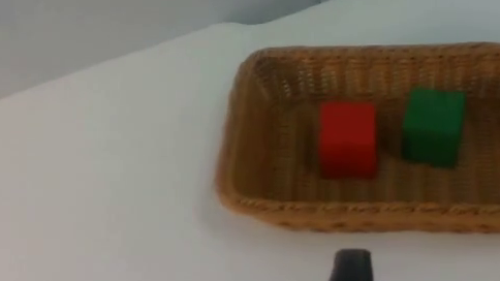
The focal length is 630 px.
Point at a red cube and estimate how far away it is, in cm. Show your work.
Location: (348, 132)
Edge pixels: (347, 102), (347, 177)
Apparent span = 177 - 102 = 75 px
Actual span ≈ 6.6 cm
Depth = focal length · actual span / apparent span = 630 · 6.6 / 75 = 55.4 cm
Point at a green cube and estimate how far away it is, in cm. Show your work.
Location: (433, 119)
Edge pixels: (428, 162), (436, 90)
Apparent span = √((436 - 428)² + (162 - 90)²) = 72 px
Actual span ≈ 6.5 cm
Depth = focal length · actual span / apparent span = 630 · 6.5 / 72 = 56.9 cm
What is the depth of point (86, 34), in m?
0.683
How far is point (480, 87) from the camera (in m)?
0.612
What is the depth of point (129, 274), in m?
0.536
